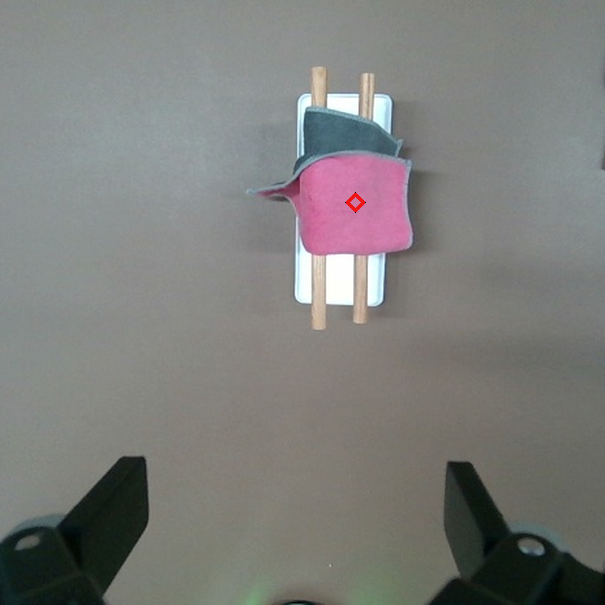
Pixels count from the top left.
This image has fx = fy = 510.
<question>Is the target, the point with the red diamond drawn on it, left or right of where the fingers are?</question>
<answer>right</answer>
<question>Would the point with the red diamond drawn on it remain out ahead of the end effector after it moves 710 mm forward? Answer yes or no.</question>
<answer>no</answer>
